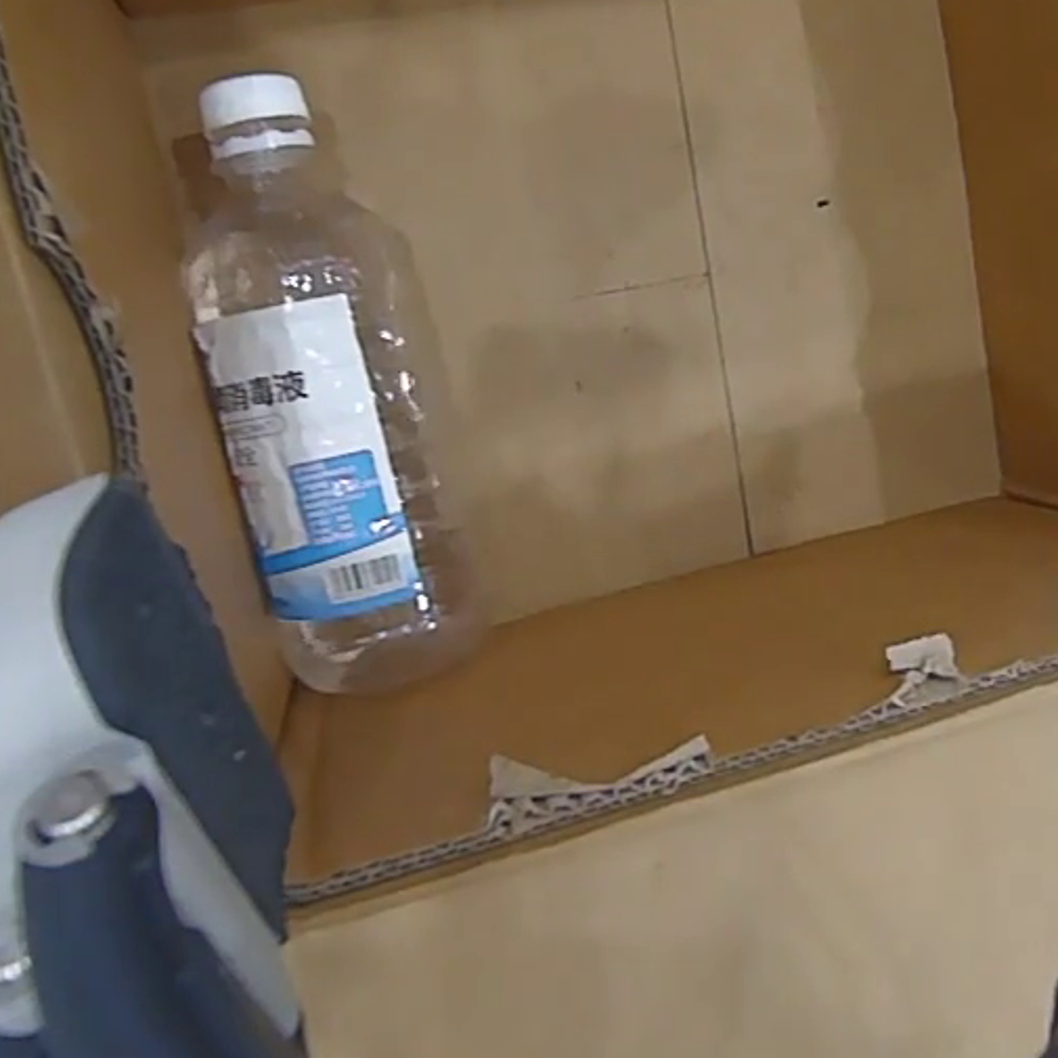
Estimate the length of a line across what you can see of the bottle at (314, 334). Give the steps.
Actual size ≈ 18.8 cm
Endpoints: (249, 74), (402, 684)
Apparent size = √((402 - 249)² + (684 - 74)²) = 629 px
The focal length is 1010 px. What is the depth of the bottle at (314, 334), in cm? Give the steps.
Depth = focal length × actual size / apparent size = 1010 × 18.8 / 629 = 30.2 cm
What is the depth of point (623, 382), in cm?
37.2
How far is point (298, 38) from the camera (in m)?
0.327
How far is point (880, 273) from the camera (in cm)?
39.1
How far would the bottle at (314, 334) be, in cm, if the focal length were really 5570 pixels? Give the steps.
Depth = focal length × actual size / apparent size = 5570 × 18.8 / 629 = 166.5 cm
